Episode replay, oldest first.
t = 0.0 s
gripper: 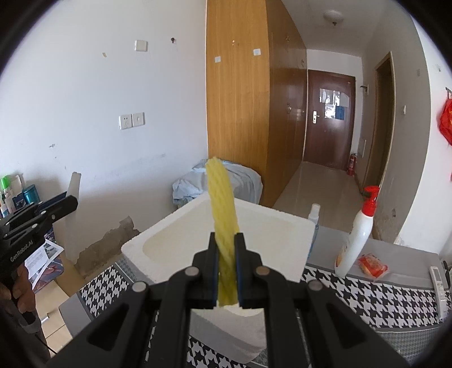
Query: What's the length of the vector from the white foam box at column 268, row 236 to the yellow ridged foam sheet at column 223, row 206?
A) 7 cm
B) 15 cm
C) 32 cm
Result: B
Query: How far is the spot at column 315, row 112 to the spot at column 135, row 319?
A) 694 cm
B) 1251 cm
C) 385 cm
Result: C
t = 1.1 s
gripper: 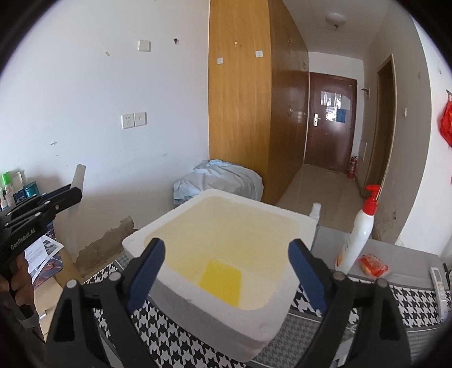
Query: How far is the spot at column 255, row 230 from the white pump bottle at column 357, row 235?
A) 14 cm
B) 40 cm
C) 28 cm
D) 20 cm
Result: D
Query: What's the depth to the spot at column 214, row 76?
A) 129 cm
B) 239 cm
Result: A
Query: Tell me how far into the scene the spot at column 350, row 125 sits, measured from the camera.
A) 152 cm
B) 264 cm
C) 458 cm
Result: B
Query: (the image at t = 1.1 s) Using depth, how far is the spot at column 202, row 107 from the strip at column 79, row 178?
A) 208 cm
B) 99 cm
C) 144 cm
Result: C
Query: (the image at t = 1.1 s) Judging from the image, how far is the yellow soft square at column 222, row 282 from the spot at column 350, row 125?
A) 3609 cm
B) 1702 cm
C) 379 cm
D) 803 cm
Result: C
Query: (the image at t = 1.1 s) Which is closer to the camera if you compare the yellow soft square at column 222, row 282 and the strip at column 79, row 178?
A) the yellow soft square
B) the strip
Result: B
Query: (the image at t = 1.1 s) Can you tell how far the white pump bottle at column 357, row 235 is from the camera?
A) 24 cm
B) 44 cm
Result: A
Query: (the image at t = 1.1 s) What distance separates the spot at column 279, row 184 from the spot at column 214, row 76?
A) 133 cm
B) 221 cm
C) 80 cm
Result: A
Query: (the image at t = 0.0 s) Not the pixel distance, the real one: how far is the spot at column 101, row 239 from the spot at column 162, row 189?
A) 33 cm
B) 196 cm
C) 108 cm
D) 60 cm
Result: D
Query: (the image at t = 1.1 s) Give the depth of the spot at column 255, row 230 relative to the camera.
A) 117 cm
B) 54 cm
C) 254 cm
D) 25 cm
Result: D
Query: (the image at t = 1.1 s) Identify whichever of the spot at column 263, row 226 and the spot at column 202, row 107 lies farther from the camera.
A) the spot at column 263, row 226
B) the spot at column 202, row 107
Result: B
